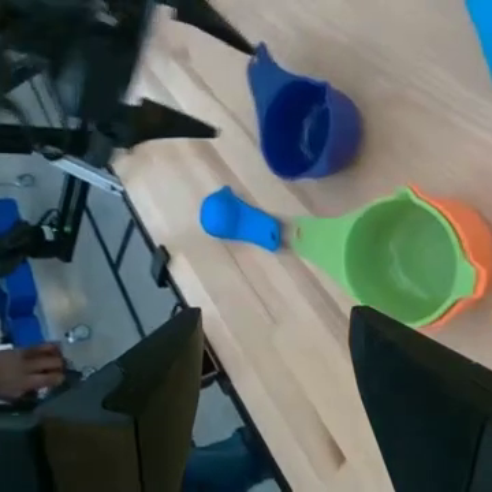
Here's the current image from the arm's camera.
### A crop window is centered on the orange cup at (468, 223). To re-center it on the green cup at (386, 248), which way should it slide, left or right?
Left

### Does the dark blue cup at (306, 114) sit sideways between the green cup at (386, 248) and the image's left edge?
Yes

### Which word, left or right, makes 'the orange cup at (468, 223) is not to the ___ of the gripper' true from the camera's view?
Left

